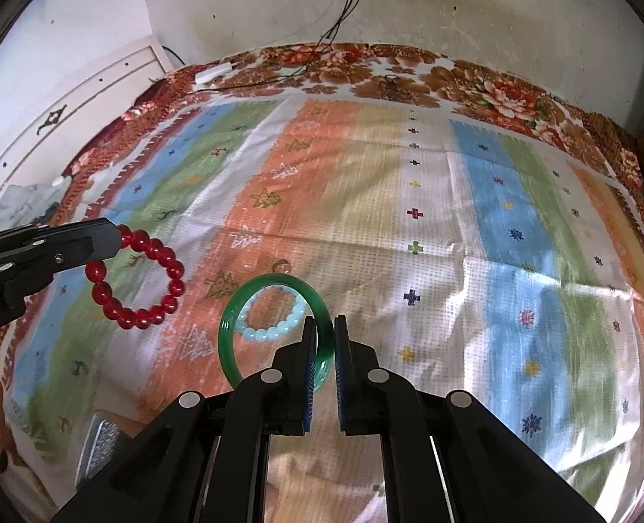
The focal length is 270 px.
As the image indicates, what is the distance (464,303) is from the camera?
9.14 inches

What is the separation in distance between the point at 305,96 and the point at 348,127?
0.668ft

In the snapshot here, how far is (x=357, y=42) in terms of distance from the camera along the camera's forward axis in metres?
0.66

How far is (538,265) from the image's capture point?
241 mm

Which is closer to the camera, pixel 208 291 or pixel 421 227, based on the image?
pixel 208 291

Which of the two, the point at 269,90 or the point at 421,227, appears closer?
the point at 421,227

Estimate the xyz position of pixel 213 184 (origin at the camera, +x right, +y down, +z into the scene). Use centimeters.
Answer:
(-16.4, -11.7, 36.4)

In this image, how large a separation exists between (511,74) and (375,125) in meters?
0.66

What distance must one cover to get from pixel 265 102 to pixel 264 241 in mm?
441

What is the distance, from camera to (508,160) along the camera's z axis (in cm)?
38.0

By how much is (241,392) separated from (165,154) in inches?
21.77

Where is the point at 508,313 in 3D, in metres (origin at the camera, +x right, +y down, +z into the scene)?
(0.193, 0.054, 0.221)

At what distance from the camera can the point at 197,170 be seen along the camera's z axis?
15.37 inches

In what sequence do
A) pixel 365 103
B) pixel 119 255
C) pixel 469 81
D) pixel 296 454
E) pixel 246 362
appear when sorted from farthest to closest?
pixel 469 81
pixel 365 103
pixel 119 255
pixel 246 362
pixel 296 454

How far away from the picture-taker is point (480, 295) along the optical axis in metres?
0.24

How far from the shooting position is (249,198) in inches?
13.37

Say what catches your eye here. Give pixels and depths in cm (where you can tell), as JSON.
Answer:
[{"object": "green bangle", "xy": [231, 325]}, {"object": "tray", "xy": [100, 443]}, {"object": "small ring", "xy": [281, 264]}, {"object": "striped cloth", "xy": [458, 240], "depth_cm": 27.0}, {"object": "pale blue bead bracelet", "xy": [283, 327]}]

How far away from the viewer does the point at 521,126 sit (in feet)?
1.58
